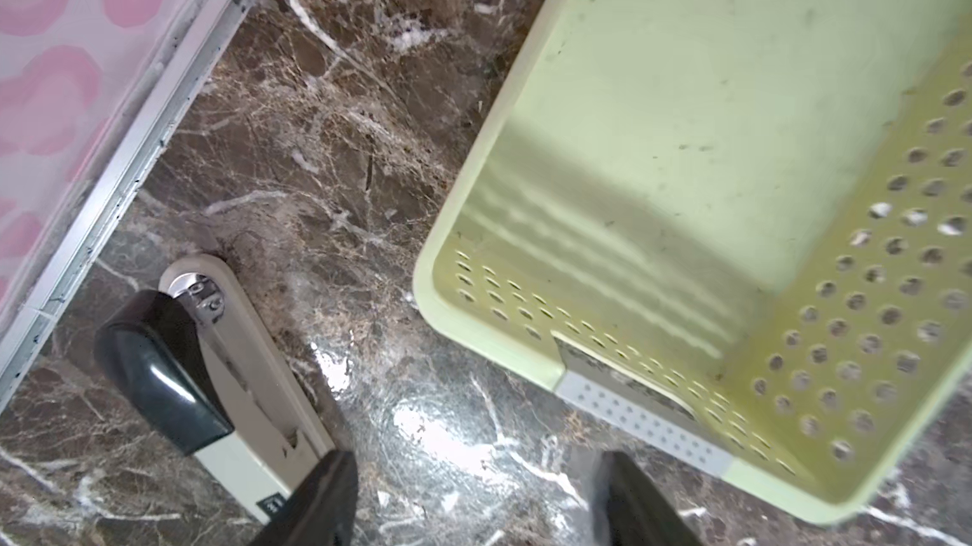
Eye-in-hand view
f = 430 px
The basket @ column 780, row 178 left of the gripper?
no
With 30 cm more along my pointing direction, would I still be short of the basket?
no
